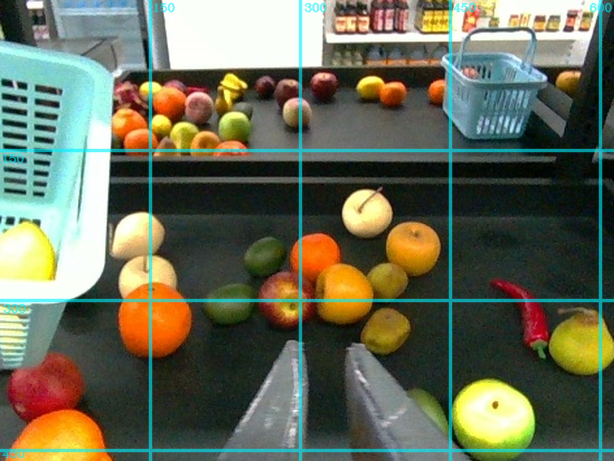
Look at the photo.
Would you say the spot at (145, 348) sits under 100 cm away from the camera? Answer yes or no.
yes
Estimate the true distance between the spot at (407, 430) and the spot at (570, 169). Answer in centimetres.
117.7
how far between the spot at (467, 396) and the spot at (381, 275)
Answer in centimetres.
24.8
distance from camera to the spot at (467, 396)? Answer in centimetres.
58.8
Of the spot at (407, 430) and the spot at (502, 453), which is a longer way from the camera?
spot at (502, 453)
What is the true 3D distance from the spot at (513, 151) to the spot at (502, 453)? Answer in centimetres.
98.9
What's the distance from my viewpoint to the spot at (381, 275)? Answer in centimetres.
79.5
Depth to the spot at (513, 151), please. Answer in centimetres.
137.2
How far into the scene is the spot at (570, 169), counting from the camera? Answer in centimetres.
111.1
